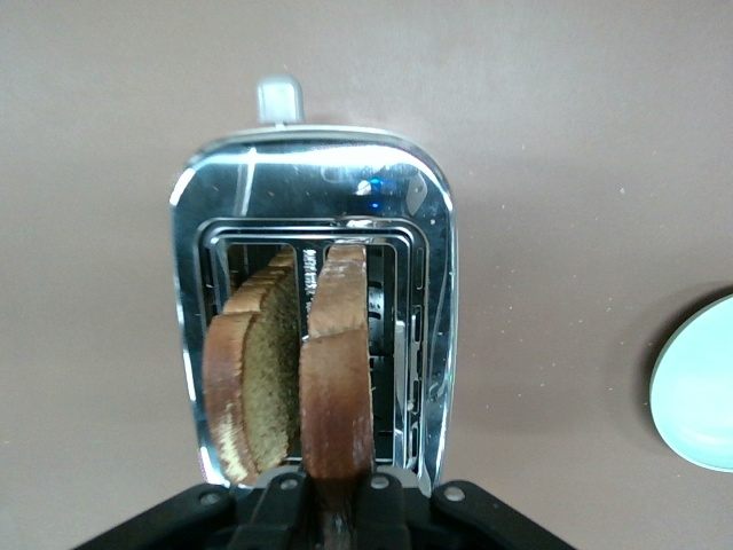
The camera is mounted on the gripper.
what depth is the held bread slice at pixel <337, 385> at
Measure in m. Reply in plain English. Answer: Looking through the camera, the held bread slice at pixel <337, 385> is about 0.122 m away.
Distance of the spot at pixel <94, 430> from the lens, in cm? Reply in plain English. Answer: The range from the camera to the spot at pixel <94, 430> is 48.3 cm.
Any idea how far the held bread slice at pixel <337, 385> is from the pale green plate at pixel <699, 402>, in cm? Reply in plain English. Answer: The held bread slice at pixel <337, 385> and the pale green plate at pixel <699, 402> are 47.5 cm apart.
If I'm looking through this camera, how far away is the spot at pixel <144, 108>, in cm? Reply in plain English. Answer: The depth of the spot at pixel <144, 108> is 38.5 cm.
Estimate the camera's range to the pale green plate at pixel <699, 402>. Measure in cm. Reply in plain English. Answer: The pale green plate at pixel <699, 402> sits 44.2 cm from the camera.
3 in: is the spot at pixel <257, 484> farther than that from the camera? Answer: Yes.
